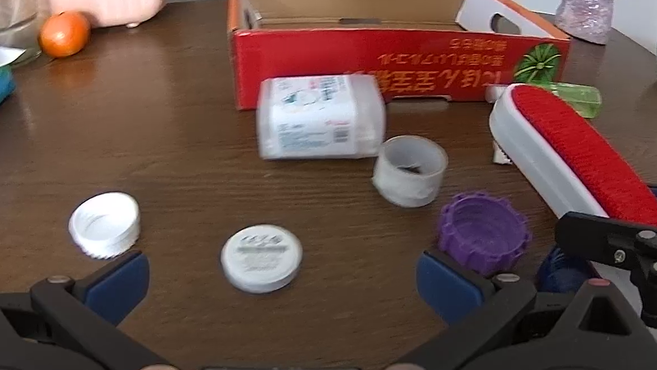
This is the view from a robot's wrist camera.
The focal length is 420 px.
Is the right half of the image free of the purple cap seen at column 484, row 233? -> no
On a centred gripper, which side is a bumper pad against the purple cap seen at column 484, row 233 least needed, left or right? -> left
